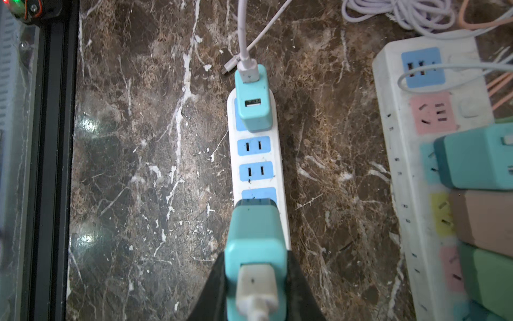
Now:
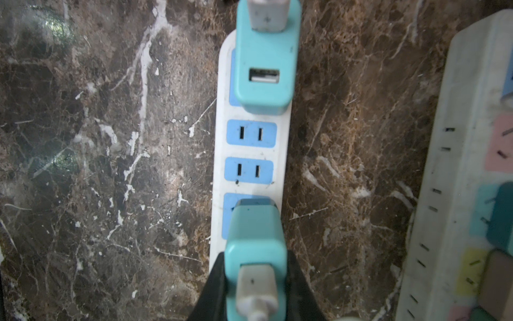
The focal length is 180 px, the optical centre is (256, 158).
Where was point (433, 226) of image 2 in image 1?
[404, 186]
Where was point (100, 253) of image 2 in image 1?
[148, 271]
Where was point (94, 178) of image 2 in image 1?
[145, 206]
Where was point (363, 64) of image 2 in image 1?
[320, 90]
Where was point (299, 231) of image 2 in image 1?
[305, 218]
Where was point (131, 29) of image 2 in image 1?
[169, 102]
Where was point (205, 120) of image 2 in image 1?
[221, 147]
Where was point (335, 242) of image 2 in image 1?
[336, 222]
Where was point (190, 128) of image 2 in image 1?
[211, 155]
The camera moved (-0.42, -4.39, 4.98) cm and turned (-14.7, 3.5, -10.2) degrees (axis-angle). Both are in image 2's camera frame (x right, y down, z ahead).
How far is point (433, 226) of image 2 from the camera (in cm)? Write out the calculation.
In image 1: (404, 186)
Lens distortion: small
Corrected for the turn = (404, 186) rotated by (14.7, -3.5, 10.2) degrees = (381, 163)
Disparity in y = 163 − 226 = -63 px
Pixels from centre = 163 − 158 = 5 px
Depth = (focal length × move down − pixels from centre × move ahead) / disparity = (180 × (-4.39) − 5 × 4.98) / (-63) = (-790.2 − 24.9) / (-63) = -815.1 / (-63) = 12.9 cm
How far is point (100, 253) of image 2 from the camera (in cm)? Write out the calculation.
In image 1: (148, 271)
Lens distortion: small, but non-square pixels can throw off triangulation
Estimated depth ≈ 17.3 cm
